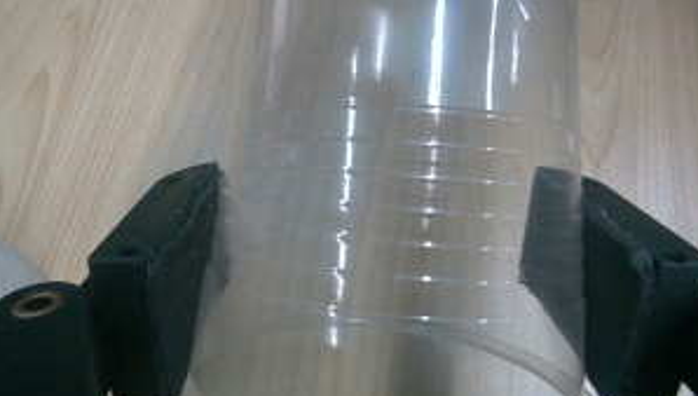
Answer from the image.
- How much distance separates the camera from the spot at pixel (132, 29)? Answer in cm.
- I'd estimate 21.9 cm.
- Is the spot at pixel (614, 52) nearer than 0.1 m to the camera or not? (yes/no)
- no
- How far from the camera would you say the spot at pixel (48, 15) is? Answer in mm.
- Depth: 228 mm.
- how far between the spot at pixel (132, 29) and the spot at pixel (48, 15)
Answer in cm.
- Around 4.6 cm, point to point.
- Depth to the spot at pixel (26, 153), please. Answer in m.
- Approximately 0.195 m.
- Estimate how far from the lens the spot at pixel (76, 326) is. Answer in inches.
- Roughly 2.6 in.
